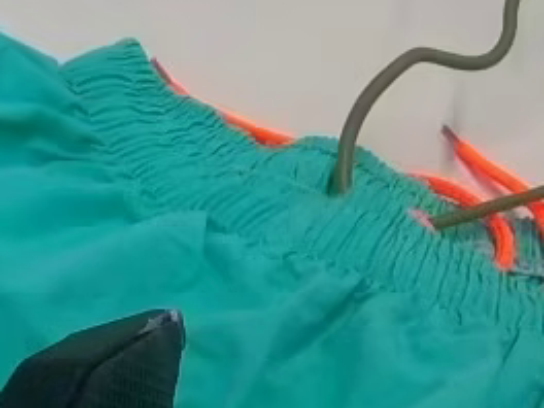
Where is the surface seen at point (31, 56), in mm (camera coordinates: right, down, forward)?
(-69, -43, 252)

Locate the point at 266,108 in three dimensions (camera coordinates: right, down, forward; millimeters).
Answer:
(-1, -33, 285)

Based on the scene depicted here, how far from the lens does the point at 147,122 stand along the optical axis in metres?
0.249

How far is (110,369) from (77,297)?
108mm

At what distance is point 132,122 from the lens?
0.816 ft

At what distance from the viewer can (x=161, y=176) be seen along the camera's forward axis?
23.4 centimetres

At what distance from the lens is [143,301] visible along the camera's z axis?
19.2cm

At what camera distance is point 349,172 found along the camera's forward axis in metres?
0.232

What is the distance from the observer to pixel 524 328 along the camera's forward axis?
190mm

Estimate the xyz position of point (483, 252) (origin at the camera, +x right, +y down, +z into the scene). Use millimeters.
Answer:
(58, 13, 217)

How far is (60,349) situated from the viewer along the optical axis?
0.284ft

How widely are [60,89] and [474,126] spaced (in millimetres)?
137

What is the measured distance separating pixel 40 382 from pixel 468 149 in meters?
0.206

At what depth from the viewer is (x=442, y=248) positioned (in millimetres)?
211

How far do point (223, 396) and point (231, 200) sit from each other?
69 mm

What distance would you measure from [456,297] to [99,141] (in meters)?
0.112

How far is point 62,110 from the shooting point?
0.245 meters

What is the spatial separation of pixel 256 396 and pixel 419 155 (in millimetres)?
121
